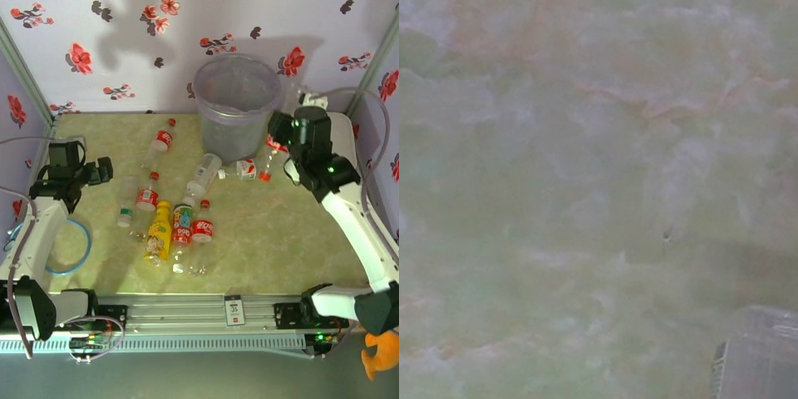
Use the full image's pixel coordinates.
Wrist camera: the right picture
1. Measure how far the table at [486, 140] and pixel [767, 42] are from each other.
approx. 6.9 inches
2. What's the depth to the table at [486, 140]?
approx. 13.0 inches
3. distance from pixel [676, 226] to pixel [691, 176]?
approx. 1.2 inches
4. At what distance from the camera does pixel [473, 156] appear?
approx. 12.8 inches
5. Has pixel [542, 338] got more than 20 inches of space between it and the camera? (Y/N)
N
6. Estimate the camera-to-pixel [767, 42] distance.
approx. 14.4 inches
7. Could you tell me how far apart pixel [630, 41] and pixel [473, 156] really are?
approx. 4.5 inches
